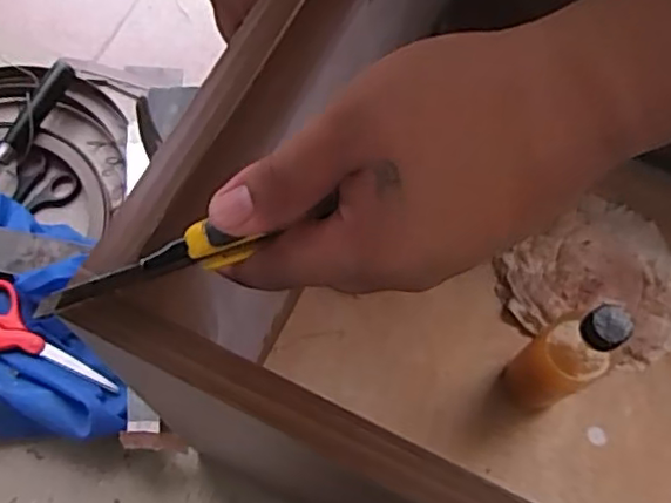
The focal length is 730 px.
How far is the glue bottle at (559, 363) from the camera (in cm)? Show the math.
Edges: (505, 391), (633, 321)
Physical size ≈ 12.0 cm
Apparent size = √((633 − 505)² + (391 − 321)²) = 146 px
Depth = focal length × physical size ÷ apparent size = 730 × 12.0 ÷ 146 = 60.0 cm
